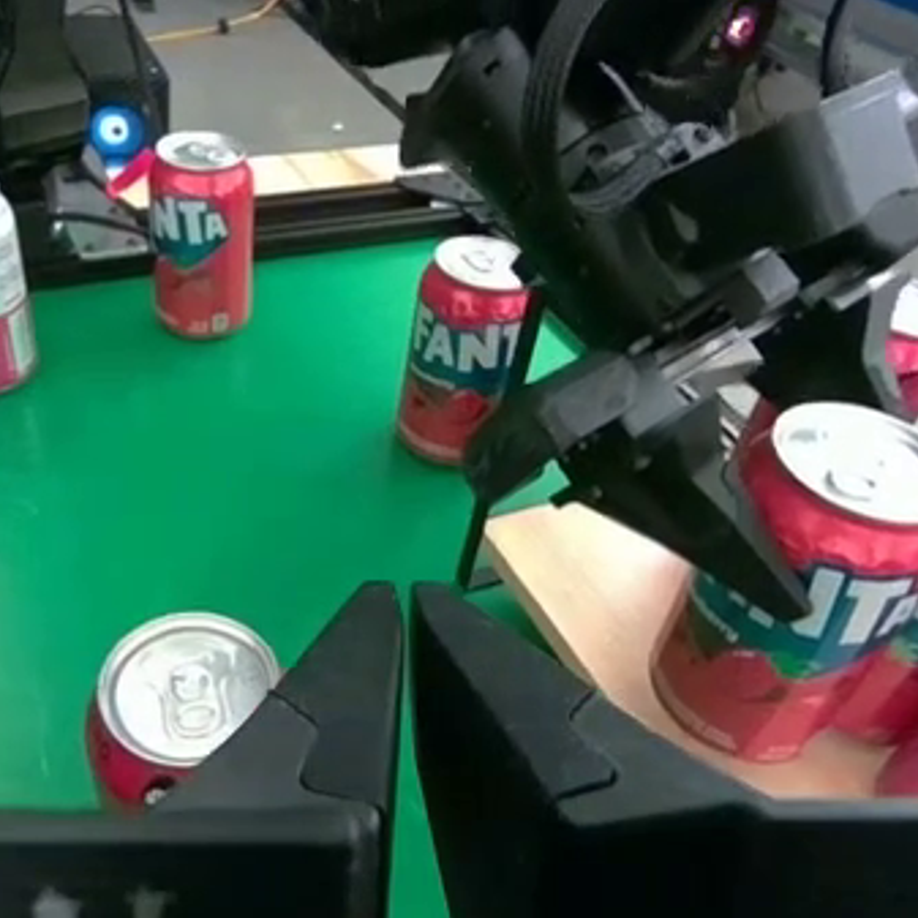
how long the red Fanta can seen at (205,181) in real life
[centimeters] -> approx. 12.7 centimetres
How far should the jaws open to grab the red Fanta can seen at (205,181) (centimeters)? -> approx. 6.1 centimetres
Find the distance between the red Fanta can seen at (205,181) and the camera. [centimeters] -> approx. 53.0 centimetres
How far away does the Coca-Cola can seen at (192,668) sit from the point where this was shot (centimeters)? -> approx. 26.9 centimetres
